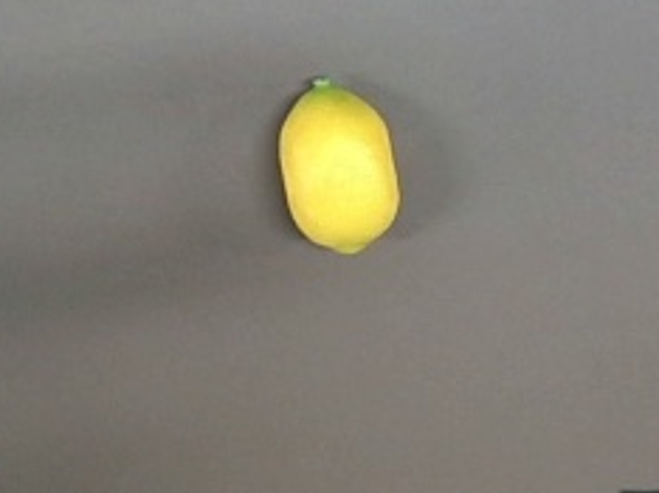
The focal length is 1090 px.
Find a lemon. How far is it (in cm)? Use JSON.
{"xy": [339, 164], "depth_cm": 54.0}
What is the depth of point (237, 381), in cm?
62.4
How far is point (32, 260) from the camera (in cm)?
61.0
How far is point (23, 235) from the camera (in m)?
0.608
